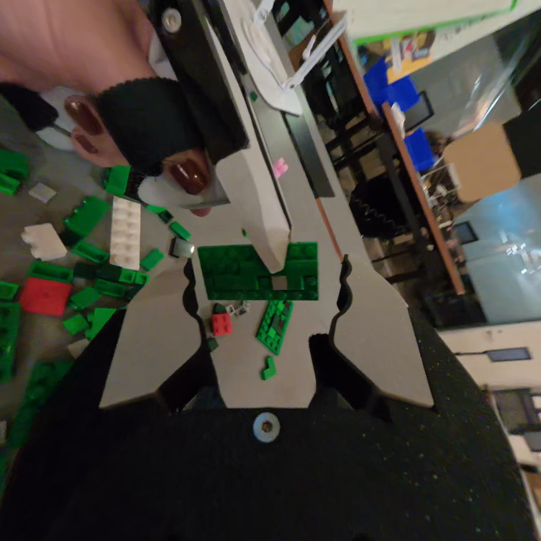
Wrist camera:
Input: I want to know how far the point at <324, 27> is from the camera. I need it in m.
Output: Approx. 1.49 m
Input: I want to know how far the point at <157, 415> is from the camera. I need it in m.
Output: Approx. 0.06 m
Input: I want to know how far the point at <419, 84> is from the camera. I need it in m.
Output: Approx. 2.90 m
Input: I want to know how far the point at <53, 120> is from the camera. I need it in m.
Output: Approx. 0.11 m
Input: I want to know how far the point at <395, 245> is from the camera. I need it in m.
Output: Approx. 3.66 m
